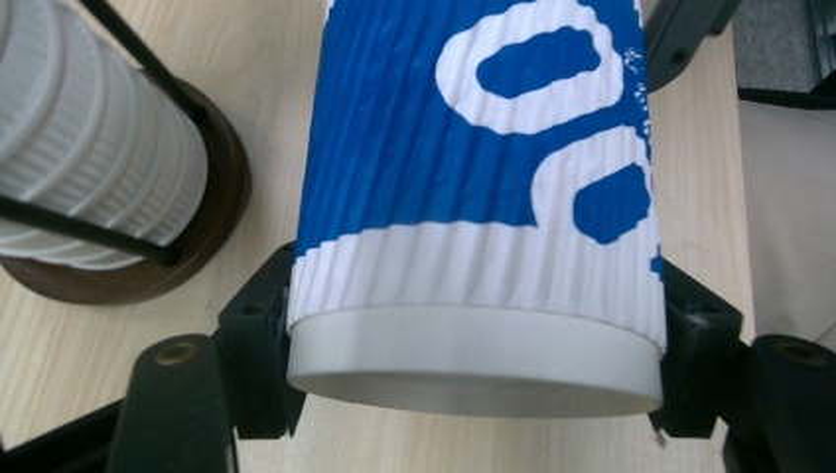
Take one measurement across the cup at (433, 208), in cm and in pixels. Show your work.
Real size ≈ 5.2 cm
Edge pixels: (302, 208), (653, 208)
Size in pixels = 653 - 302 = 351 px
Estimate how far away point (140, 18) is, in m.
0.217
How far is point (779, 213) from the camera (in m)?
0.267
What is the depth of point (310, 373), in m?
0.061
